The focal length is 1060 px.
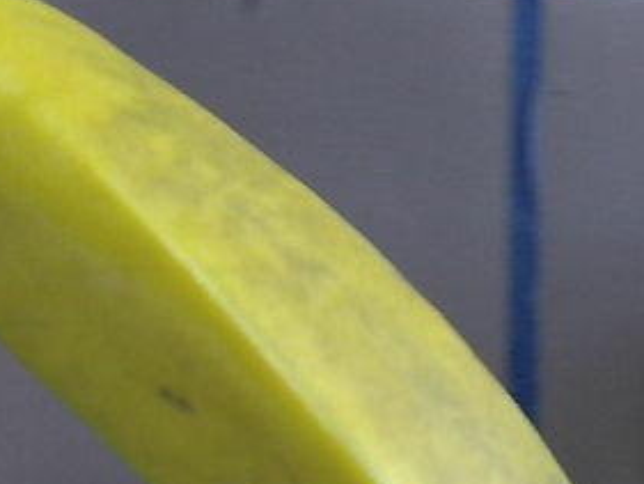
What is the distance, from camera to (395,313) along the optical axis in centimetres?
11.7

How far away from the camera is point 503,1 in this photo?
346 mm

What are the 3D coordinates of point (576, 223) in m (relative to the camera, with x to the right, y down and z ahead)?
(0.082, -0.006, 0.338)

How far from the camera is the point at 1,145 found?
109 millimetres

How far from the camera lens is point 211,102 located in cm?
35.9

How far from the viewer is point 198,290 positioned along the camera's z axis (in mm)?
105

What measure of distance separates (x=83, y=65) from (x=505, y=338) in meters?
0.242

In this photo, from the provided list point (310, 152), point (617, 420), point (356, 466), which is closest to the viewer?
point (356, 466)

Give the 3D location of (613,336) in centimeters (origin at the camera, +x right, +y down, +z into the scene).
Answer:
(9.4, 3.0, 33.4)

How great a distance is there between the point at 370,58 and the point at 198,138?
0.788 ft

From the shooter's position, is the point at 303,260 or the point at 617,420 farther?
the point at 617,420

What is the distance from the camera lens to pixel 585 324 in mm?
335

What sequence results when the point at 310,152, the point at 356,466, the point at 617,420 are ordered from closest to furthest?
the point at 356,466, the point at 617,420, the point at 310,152

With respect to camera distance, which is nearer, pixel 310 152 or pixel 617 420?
pixel 617 420

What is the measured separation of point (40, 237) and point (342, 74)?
0.830 feet

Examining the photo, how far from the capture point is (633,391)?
0.331 m

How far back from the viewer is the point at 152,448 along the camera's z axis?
0.110m

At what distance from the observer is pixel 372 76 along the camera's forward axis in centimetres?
35.1

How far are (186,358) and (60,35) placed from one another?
0.130 ft

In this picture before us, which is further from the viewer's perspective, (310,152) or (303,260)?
(310,152)

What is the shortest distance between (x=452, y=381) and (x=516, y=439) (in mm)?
10

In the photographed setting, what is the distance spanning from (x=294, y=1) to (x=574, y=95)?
0.098m

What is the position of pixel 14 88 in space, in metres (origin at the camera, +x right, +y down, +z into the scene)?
(-0.031, -0.016, 0.111)
